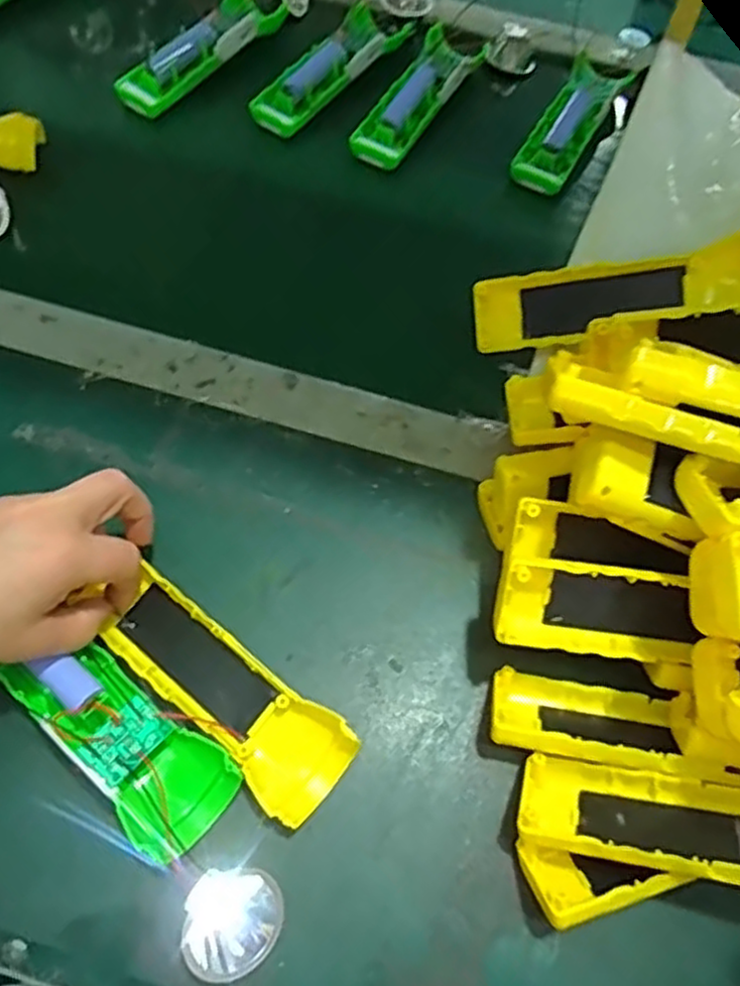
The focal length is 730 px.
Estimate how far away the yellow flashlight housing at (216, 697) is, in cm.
35.6
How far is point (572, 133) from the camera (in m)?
0.566
